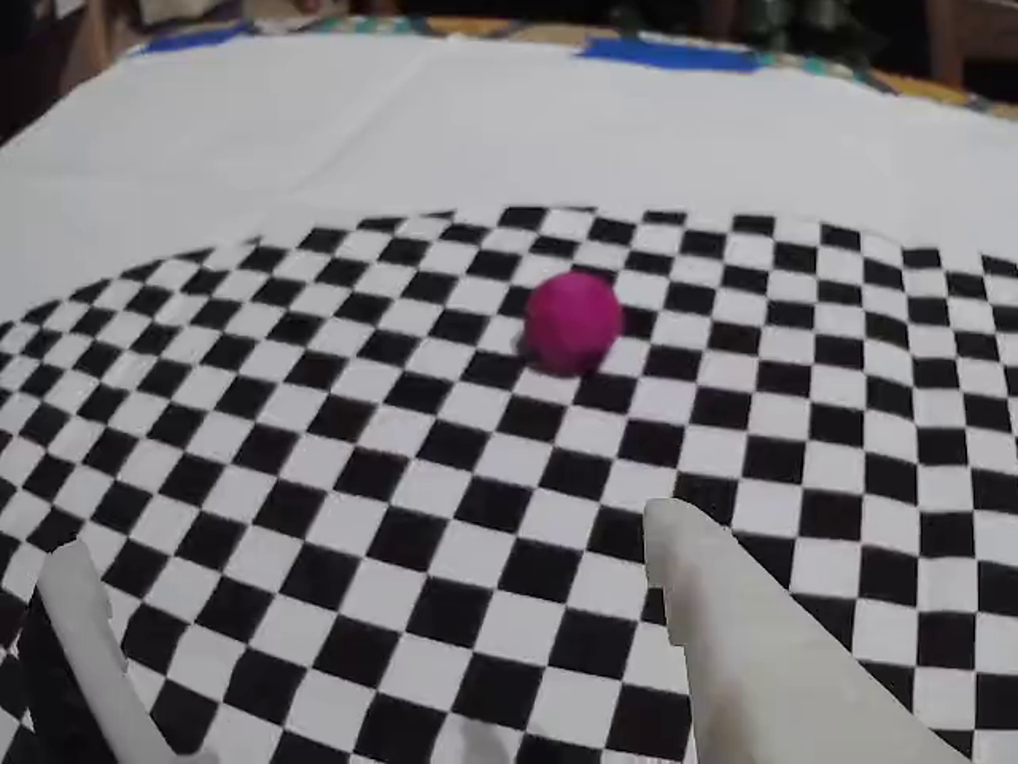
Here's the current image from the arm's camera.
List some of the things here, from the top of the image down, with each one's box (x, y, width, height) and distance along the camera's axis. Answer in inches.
1. checkered cloth: [0, 207, 1018, 557], 10.2 in
2. magenta ball: [525, 272, 99, 104], 11.4 in

